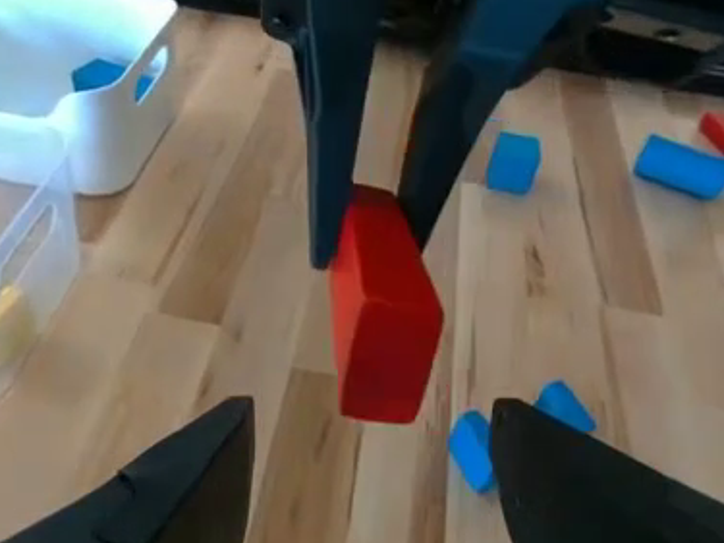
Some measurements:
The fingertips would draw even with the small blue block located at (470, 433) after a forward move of 16 cm.
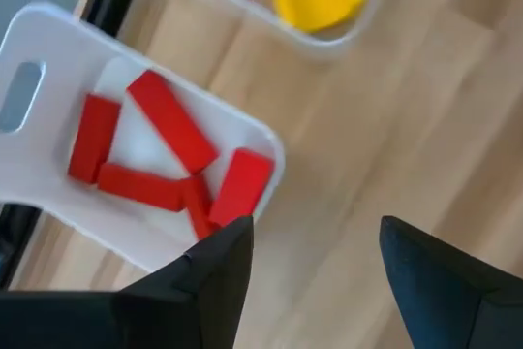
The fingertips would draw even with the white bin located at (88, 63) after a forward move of 18 cm.
